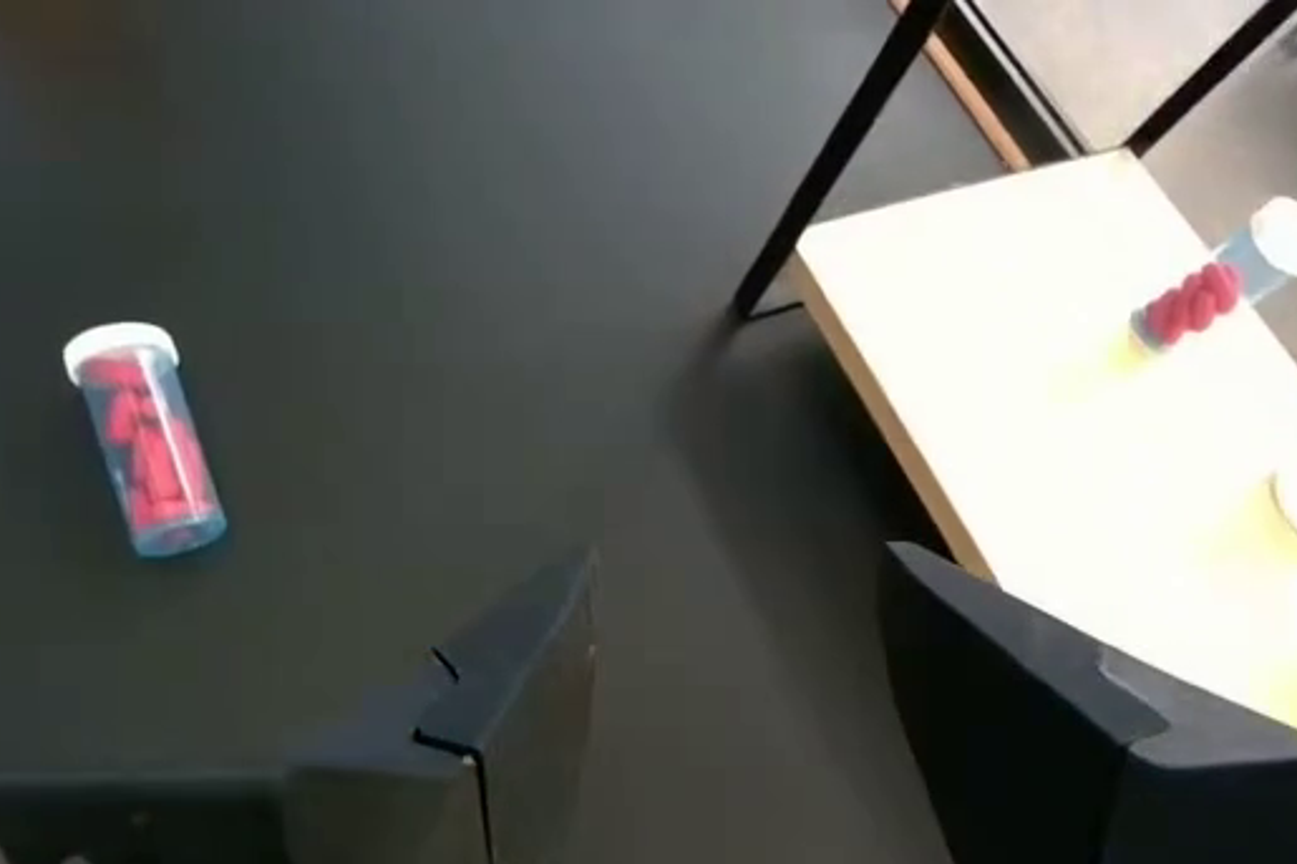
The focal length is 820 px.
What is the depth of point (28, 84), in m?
0.276
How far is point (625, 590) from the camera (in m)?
0.262
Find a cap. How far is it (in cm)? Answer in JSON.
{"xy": [1293, 235], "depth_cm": 27.1}
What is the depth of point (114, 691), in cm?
21.1
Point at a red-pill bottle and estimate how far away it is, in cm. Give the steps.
Position in the image: (122, 356)
Edges: (109, 327), (193, 548)
Span in the image = √((193 − 109)² + (548 − 327)²) = 236 px
True span ≈ 6.6 cm
Depth = focal length × true span ÷ span in the image = 820 × 6.6 ÷ 236 = 22.9 cm
